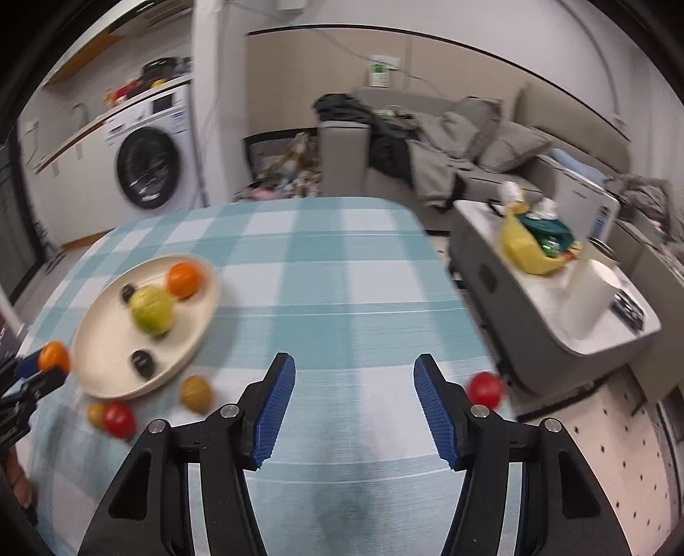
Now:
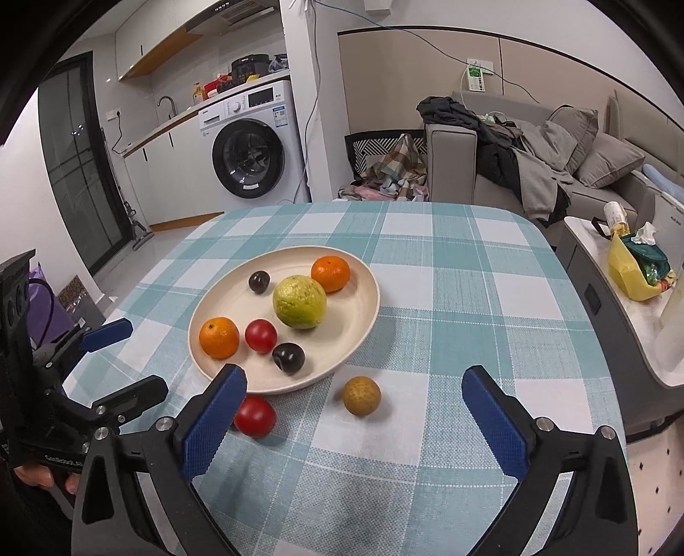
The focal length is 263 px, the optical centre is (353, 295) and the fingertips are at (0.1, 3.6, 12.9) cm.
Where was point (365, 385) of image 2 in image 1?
[193, 384]
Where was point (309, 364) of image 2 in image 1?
[161, 368]
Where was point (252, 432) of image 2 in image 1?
[119, 435]
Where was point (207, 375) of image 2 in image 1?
[83, 385]
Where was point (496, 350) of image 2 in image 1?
[339, 340]
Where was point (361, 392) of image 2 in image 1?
[190, 390]
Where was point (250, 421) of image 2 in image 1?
[114, 424]
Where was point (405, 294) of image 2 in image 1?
[253, 292]
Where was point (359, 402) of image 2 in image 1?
[190, 400]
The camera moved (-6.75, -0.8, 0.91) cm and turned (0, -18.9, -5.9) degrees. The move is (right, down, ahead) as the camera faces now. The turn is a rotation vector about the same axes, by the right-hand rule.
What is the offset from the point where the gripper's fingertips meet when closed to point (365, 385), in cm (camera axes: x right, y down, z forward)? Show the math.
Match in image 1: (193, 384)
Lens distortion: too large to triangulate
Estimated depth ~ 16.8 cm
Right of the camera ~ 0.8 cm
Down from the camera ~ 6.0 cm
From the fingertips = (right, down, depth) - fingertips = (0.8, 6.0, 16.8) - (0.1, 3.6, 12.9) = (0.7, 2.4, 3.9) cm
Between the fingers? no
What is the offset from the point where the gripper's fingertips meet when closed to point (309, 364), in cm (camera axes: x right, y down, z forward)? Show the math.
Match in image 1: (161, 368)
Lens distortion: too large to triangulate
Estimated depth ~ 21.2 cm
Right of the camera ~ -3.7 cm
Down from the camera ~ 5.7 cm
From the fingertips = (right, down, depth) - fingertips = (-3.7, 5.7, 21.2) - (0.1, 3.6, 12.9) = (-3.8, 2.1, 8.3) cm
Between the fingers? no
